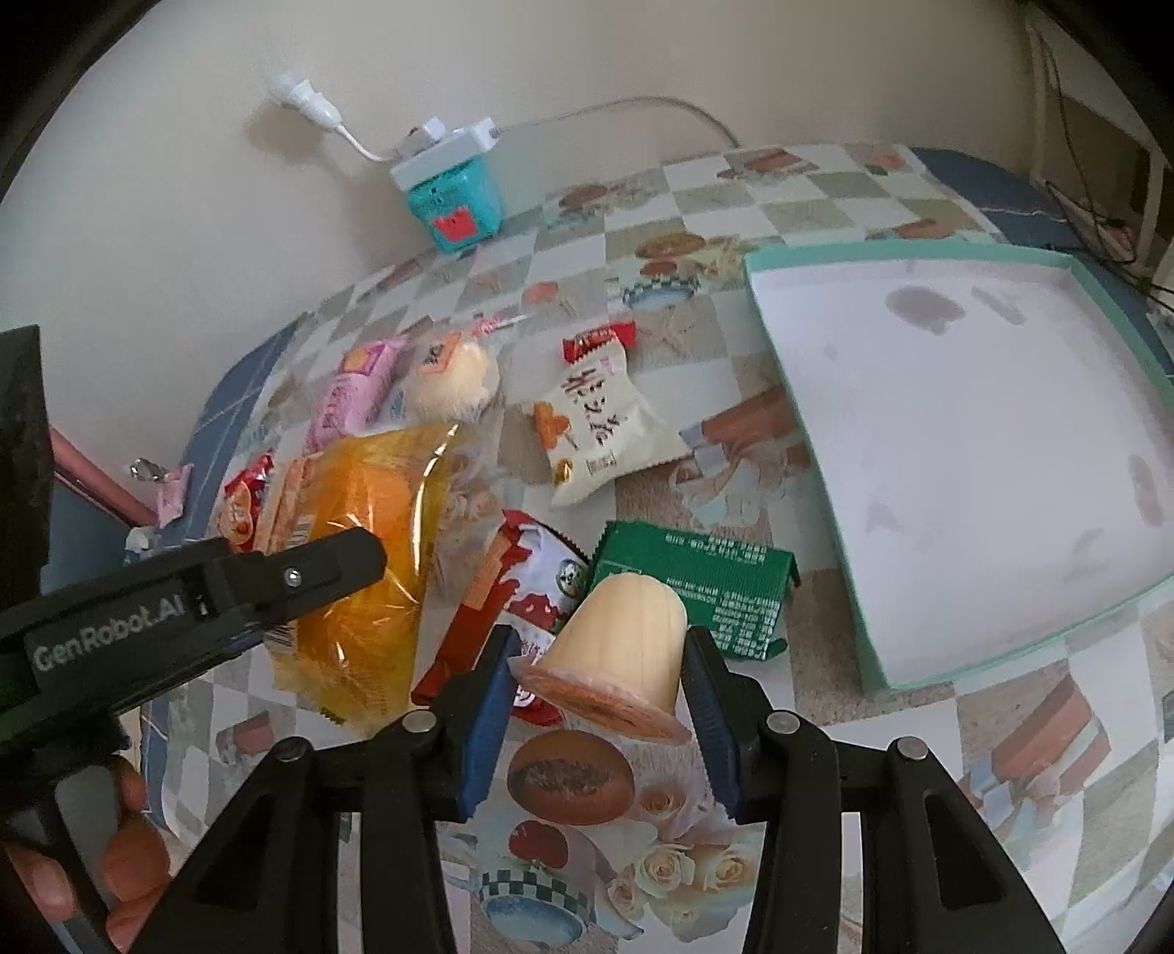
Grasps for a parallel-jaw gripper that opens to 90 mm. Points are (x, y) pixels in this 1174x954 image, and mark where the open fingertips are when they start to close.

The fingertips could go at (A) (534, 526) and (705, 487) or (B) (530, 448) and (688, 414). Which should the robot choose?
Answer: B

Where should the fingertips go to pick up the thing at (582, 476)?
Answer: [[525, 433], [657, 384]]

